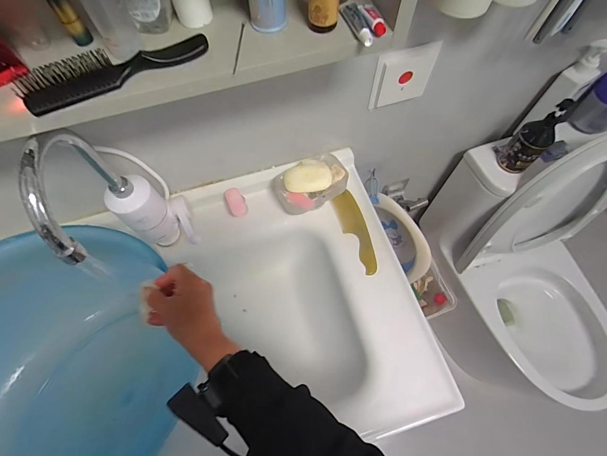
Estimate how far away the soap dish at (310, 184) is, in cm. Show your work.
Edges: (279, 202), (342, 165)
Physical size across the line of sight ≈ 14.2 cm
Size in pixels = √((342 - 279)² + (202 - 165)²) = 73 px
Focal length ≈ 310 px
Distance = focal length · physical size / size in pixels = 310 · 14.2 / 73 = 60.3 cm
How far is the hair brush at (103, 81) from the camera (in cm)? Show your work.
Edges: (25, 106), (208, 42)
Physical size across the line of sight ≈ 18.0 cm
Size in pixels = √((208 - 25)² + (106 - 42)²) = 194 px
Distance = focal length · physical size / size in pixels = 310 · 18.0 / 194 = 28.8 cm
